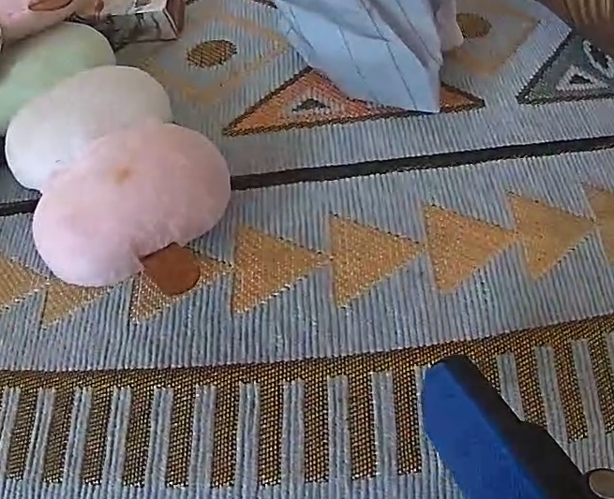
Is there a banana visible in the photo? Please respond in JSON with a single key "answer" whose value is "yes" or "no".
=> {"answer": "no"}
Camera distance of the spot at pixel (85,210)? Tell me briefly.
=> Roughly 5.2 inches from the viewpoint.
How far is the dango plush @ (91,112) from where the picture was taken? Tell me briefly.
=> Maybe 6.1 inches.
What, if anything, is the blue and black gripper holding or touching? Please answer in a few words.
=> No object is being held.
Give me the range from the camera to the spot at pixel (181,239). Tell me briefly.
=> Maybe 5.6 inches.
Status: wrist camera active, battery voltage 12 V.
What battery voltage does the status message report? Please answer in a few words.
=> 12 V
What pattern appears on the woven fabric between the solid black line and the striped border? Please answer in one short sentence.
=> The fabric bears a row of golden-yellow triangles pointing to the right.
